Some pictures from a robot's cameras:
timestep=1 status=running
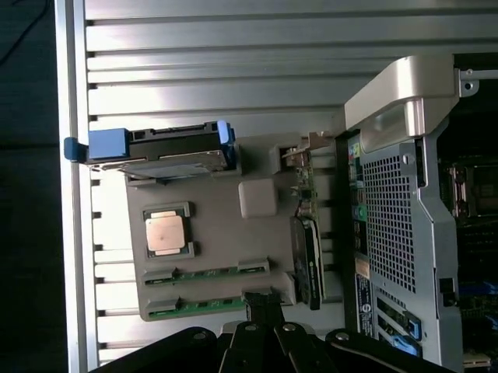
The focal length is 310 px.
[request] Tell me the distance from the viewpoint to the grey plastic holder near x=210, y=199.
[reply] It's roughly 36.8 centimetres from the lens.
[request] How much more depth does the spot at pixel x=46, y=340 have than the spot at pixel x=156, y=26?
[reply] I'd say 78.8 centimetres.
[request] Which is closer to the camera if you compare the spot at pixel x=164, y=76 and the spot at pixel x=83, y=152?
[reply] the spot at pixel x=83, y=152
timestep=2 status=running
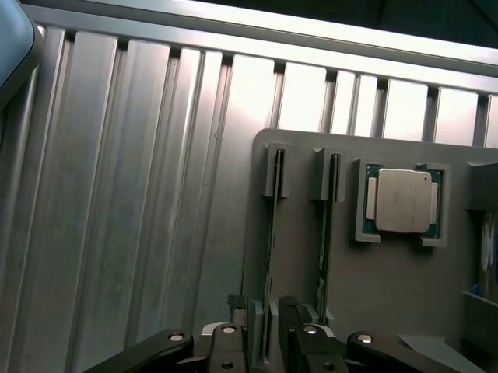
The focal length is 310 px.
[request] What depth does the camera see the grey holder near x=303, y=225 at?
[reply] Depth: 21.8 centimetres.
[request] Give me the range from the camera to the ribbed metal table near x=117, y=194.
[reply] Depth: 22.3 centimetres.
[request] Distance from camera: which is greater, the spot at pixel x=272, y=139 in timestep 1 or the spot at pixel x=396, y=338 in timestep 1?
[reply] It would be the spot at pixel x=272, y=139 in timestep 1.
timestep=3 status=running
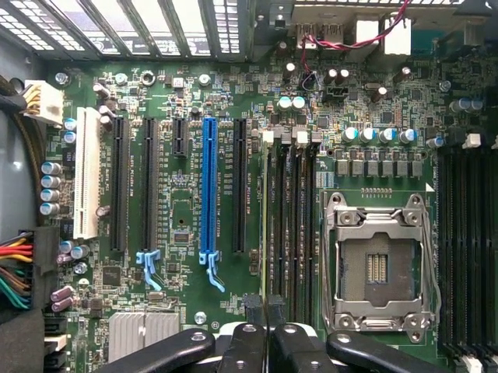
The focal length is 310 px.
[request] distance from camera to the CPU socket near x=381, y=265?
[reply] Somewhere near 21.0 centimetres.
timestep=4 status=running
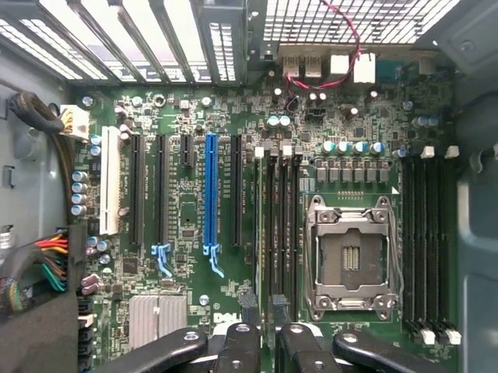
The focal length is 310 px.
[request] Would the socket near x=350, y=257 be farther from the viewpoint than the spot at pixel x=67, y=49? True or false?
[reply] True.
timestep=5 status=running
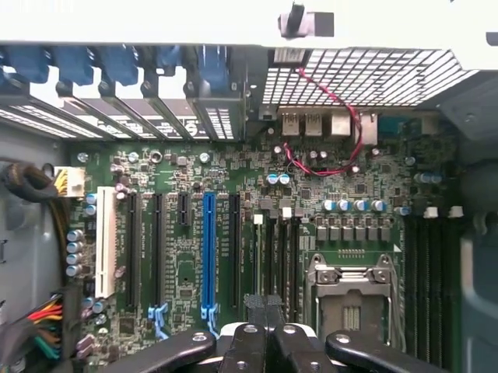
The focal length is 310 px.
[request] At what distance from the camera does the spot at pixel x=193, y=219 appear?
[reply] Looks like 25.1 centimetres.
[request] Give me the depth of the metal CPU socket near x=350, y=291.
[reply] That's 24.6 centimetres.
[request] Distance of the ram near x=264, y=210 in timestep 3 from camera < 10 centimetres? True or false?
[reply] False.
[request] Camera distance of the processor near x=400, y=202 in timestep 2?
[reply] Roughly 20.7 centimetres from the viewpoint.
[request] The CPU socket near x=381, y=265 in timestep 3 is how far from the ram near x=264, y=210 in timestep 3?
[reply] Somewhere around 9.0 centimetres.
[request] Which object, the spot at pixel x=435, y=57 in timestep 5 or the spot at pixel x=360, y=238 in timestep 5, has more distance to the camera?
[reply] The spot at pixel x=360, y=238 in timestep 5, I'd say.
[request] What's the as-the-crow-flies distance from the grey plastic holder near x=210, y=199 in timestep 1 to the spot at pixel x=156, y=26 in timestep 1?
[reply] Roughly 22.8 centimetres in a straight line.
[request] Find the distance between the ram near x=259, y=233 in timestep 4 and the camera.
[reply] Somewhere near 24.8 centimetres.
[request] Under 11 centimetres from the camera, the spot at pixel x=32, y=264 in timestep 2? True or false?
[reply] False.
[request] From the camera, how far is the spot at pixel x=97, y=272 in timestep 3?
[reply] Close to 20.9 centimetres.
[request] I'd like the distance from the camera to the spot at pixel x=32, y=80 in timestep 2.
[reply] Its depth is about 22.4 centimetres.
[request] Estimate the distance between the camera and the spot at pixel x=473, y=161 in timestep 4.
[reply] I'd estimate 24.1 centimetres.
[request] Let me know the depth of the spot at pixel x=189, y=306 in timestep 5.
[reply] Maybe 24.8 centimetres.
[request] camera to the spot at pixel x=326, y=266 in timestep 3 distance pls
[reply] It's 20.9 centimetres away.
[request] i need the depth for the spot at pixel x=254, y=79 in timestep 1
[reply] Depth: 38.4 centimetres.
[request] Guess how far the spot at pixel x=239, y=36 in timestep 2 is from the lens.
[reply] The depth is 23.1 centimetres.
